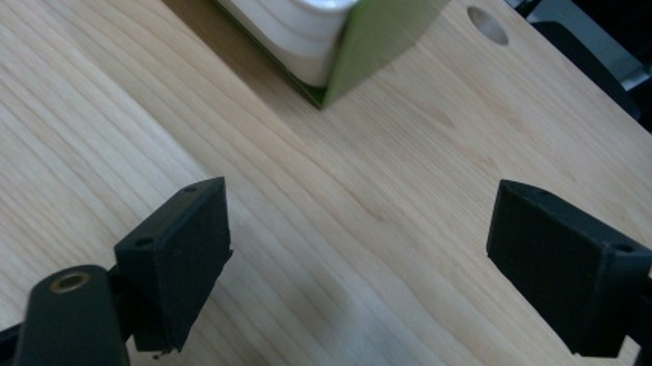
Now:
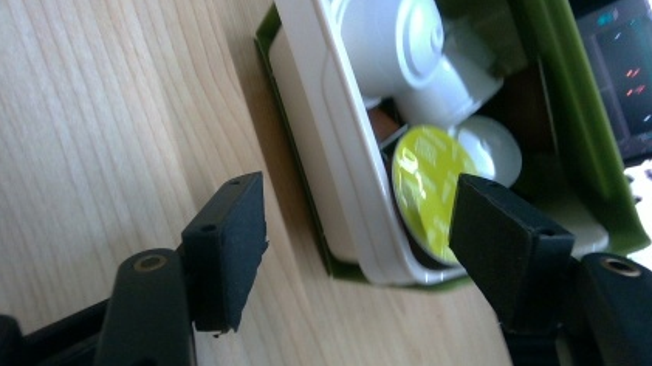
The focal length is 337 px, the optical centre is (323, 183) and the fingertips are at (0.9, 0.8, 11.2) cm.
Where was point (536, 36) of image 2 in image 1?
out of view
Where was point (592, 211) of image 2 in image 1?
out of view
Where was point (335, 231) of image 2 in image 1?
[292, 61]
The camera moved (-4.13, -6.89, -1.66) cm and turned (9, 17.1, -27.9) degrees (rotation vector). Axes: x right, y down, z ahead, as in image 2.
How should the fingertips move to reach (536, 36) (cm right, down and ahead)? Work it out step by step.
Match in image 1: out of view, so can't triangulate
Estimated depth: about 12.6 cm
Right of the camera = (x - centre x) * depth / focal length = (536 - 323) * 12.6 / 337 = 8.0 cm
Down from the camera = (y - centre y) * depth / focal length = (36 - 183) * 12.6 / 337 = -5.5 cm
Offset = (right, down, depth) - fingertips = (8.0, -5.5, 12.6) - (0.9, 0.8, 11.2) = (7.1, -6.3, 1.4) cm
Between the fingers? no
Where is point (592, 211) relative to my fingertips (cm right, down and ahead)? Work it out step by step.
Match in image 1: out of view, so can't triangulate
Estimated depth: about 12.1 cm
Right of the camera = (x - centre x) * depth / focal length = (592 - 323) * 12.1 / 337 = 9.7 cm
Down from the camera = (y - centre y) * depth / focal length = (211 - 183) * 12.1 / 337 = 1.0 cm
Offset = (right, down, depth) - fingertips = (9.7, 1.0, 12.1) - (0.9, 0.8, 11.2) = (8.8, 0.2, 0.9) cm
Between the fingers? no
